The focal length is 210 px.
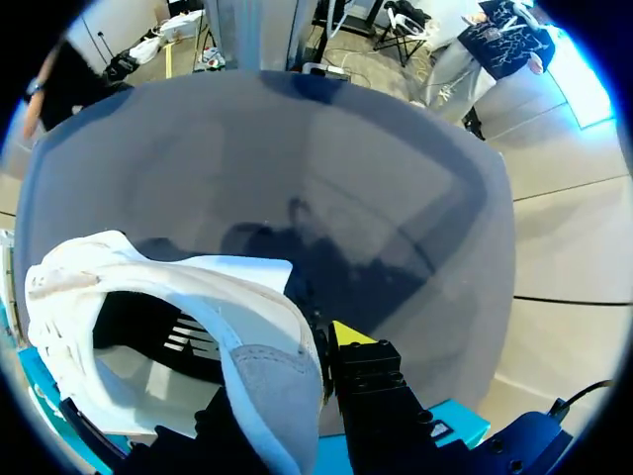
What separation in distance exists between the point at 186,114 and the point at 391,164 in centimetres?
34.2

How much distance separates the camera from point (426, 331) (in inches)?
11.66

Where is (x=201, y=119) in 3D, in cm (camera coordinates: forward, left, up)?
(24.7, 17.5, 18.9)

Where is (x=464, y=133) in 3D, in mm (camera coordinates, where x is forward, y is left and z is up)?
(361, -365, 266)

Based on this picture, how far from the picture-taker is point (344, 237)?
0.908 feet

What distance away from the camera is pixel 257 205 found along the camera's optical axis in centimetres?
25.7

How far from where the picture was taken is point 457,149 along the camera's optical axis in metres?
0.346

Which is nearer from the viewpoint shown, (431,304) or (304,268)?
(304,268)

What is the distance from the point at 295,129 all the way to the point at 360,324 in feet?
0.969

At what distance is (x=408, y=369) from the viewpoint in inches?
11.21

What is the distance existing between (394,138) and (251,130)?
0.762 feet

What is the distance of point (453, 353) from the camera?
1.011 ft

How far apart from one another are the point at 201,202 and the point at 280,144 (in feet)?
0.438

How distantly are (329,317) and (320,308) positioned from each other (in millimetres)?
18

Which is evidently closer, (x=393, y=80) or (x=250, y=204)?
(x=250, y=204)

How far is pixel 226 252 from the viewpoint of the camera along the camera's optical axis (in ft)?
0.804

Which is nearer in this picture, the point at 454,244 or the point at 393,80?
the point at 454,244

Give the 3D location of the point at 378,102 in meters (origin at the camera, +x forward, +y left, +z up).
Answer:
(0.310, -0.117, 0.257)

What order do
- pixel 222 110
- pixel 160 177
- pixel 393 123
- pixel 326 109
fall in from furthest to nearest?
pixel 393 123 > pixel 326 109 > pixel 222 110 > pixel 160 177

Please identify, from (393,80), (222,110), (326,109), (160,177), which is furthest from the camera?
(393,80)

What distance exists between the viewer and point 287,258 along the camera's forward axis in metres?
0.260

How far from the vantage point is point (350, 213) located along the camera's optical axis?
281 mm

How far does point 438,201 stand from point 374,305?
213mm
